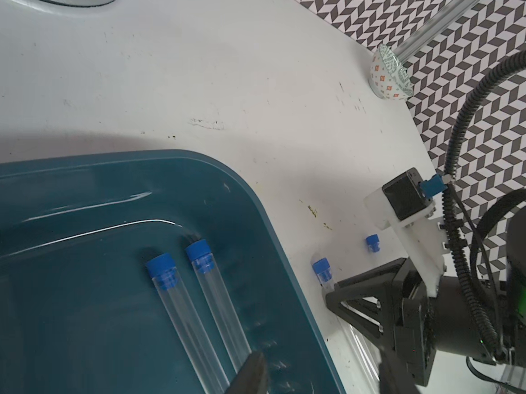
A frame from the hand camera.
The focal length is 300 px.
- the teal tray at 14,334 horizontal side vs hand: Left.
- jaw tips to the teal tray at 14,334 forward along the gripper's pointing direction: 3.8cm.
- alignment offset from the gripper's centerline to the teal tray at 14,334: 14.2cm left and 4.0cm down.
